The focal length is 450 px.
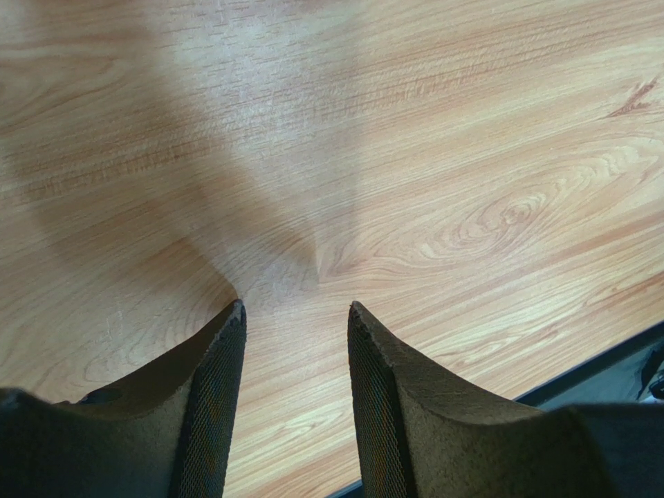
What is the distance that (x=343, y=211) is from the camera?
0.148 m

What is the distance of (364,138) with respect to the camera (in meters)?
0.137

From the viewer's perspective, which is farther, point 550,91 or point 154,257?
point 550,91

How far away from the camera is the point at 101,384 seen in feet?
0.457

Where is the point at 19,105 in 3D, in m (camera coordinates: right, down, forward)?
(-0.066, -0.030, 0.089)

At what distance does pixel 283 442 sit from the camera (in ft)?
0.689

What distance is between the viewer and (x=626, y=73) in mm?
178

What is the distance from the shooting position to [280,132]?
12.2cm

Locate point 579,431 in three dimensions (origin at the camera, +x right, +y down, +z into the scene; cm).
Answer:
(1.8, 1.3, 3.3)

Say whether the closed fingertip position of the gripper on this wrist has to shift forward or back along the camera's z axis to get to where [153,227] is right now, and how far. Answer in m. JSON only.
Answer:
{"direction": "back", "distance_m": 0.029}

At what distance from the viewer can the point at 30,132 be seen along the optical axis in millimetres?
93

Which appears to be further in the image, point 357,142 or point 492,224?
point 492,224

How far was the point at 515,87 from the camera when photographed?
0.508 feet

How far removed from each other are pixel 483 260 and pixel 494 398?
13.3cm

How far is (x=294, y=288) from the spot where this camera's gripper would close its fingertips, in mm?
11

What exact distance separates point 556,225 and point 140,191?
184 millimetres

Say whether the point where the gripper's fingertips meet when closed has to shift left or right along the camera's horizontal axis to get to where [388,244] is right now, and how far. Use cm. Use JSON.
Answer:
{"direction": "right", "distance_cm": 3.3}

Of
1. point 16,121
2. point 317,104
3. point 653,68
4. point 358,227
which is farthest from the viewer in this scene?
point 653,68

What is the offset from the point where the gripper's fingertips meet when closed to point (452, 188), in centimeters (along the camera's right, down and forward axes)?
(5.6, -4.2, 1.9)

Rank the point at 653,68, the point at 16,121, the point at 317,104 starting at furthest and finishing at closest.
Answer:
the point at 653,68
the point at 317,104
the point at 16,121

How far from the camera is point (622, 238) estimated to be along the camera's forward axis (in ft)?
0.832

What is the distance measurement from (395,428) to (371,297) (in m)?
0.107

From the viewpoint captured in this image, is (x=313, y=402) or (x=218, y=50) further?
(x=313, y=402)

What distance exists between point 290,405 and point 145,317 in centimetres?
8.7

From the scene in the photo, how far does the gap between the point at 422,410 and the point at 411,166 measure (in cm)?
10.0

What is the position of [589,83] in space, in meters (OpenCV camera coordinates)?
(0.094, -0.061, 0.171)

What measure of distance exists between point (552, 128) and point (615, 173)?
0.060m
